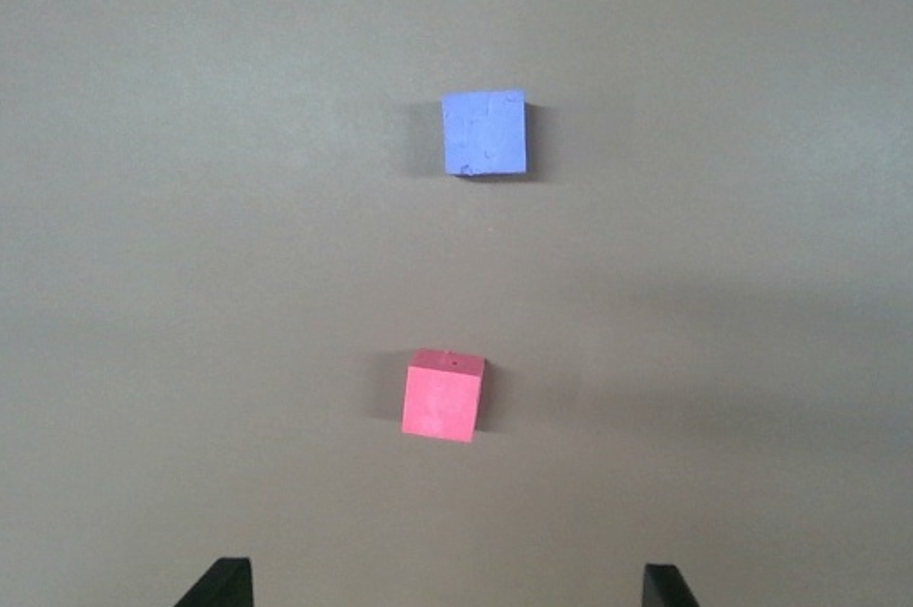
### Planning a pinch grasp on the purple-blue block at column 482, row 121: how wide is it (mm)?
60

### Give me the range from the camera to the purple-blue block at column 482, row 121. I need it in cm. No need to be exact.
49

